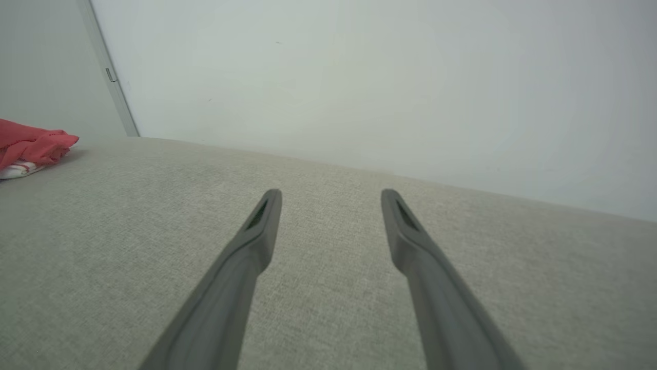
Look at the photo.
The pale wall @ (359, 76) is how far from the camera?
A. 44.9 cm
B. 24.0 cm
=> A. 44.9 cm
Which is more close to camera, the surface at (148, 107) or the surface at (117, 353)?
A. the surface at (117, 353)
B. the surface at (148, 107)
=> A. the surface at (117, 353)
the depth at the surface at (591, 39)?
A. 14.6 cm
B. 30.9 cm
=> B. 30.9 cm
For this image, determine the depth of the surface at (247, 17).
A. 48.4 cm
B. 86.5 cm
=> A. 48.4 cm
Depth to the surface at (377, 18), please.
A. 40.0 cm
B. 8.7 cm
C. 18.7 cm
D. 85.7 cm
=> A. 40.0 cm
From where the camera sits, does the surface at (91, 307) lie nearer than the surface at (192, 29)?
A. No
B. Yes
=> B. Yes
